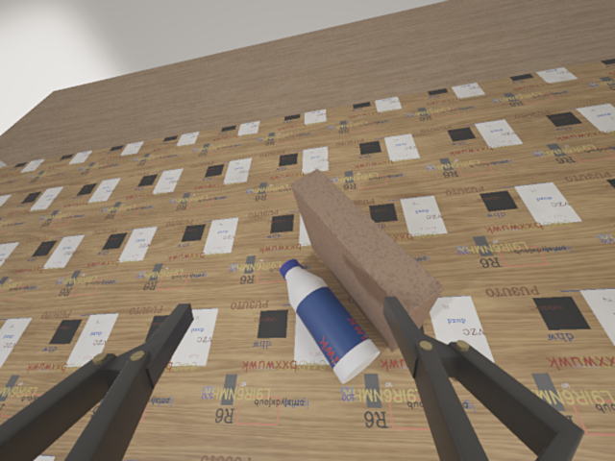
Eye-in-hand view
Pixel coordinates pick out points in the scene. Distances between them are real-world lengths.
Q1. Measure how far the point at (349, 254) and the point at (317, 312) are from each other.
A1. Roughly 0.10 m

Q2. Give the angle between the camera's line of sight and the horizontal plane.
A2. Roughly 53 deg

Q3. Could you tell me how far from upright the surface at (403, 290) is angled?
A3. Roughly 90 deg

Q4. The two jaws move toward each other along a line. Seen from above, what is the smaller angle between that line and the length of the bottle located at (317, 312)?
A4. Roughly 58 deg

